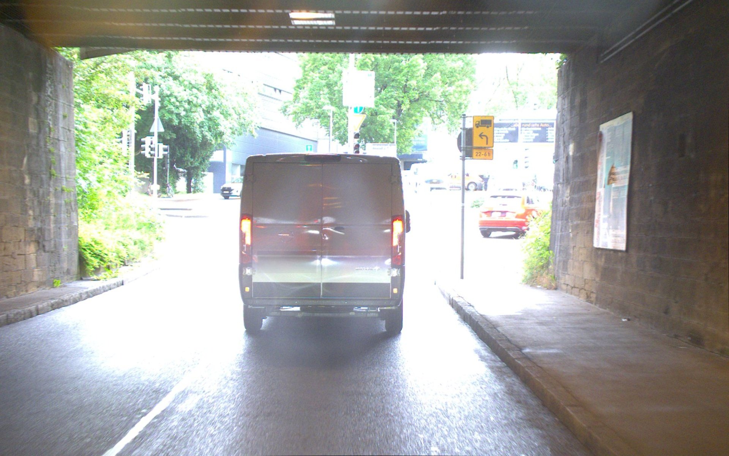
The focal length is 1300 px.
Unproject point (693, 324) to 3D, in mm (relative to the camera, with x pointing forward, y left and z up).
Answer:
(13778, -3516, -1061)

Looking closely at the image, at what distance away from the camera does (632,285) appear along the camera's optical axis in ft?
56.0

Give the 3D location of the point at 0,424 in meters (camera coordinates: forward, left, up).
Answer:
(9.35, 2.60, -1.44)

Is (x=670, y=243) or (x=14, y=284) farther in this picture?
(x=14, y=284)

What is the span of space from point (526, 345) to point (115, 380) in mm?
4381

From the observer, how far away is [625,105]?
18.3m

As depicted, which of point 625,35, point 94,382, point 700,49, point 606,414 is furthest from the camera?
point 625,35

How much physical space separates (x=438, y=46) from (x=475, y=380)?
1198 cm

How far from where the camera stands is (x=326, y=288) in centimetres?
1527

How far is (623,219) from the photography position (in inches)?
701

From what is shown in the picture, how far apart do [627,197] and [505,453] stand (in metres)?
9.95

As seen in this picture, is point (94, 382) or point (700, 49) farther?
point (700, 49)

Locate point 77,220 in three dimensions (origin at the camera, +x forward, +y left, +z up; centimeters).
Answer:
(2295, 502, 4)

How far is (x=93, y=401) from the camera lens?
1041 cm

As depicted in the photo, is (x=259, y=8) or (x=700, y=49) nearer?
(x=700, y=49)

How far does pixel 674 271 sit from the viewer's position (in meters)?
14.7

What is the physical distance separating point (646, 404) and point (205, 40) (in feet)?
44.3

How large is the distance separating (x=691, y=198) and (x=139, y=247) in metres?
16.2

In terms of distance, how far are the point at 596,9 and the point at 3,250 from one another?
9036 mm

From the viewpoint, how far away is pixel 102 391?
36.2 ft

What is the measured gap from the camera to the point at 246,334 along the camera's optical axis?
1611 centimetres

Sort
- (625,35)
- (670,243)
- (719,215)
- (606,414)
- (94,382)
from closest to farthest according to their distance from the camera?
(606,414) → (94,382) → (719,215) → (670,243) → (625,35)

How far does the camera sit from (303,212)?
1532 centimetres
